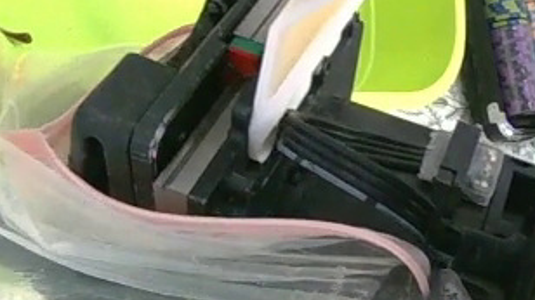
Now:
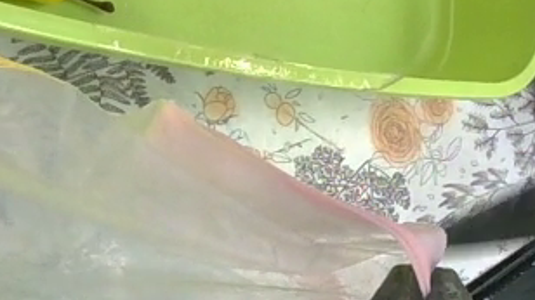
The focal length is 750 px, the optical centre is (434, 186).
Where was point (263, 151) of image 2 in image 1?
hidden
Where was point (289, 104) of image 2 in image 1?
hidden
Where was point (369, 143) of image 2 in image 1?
hidden
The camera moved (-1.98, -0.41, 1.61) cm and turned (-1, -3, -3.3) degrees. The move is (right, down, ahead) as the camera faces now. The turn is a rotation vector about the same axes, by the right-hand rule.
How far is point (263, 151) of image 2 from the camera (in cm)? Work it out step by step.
Same point in image 1: hidden, so can't triangulate
Estimated depth ≈ 38.8 cm
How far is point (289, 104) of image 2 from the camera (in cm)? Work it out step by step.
Same point in image 1: hidden, so can't triangulate
Estimated depth ≈ 40.2 cm
